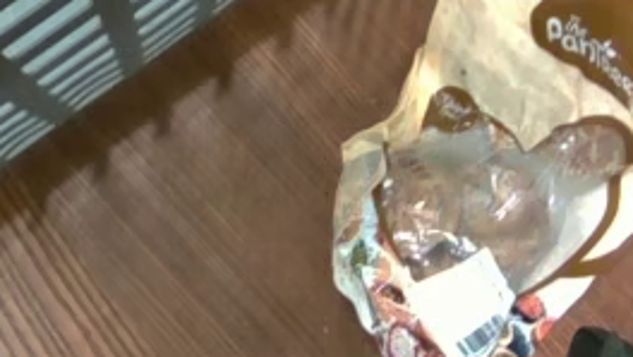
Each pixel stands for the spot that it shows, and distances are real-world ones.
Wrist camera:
1. How far is the spot at pixel (485, 324) from the spot at pixel (509, 128)?
8.7 cm or so.
2. From the camera, how far is the spot at pixel (485, 324)?
36.0 cm.
3. depth from camera for the spot at pixel (190, 140)
That's 37.2 cm.
4. If I drew a straight line from the spot at pixel (228, 329) to the spot at pixel (312, 183), how long would it be?
About 7.9 cm apart.
5. Distance between the spot at pixel (339, 164) and the spot at pixel (511, 303) please
Roughly 9.6 cm.
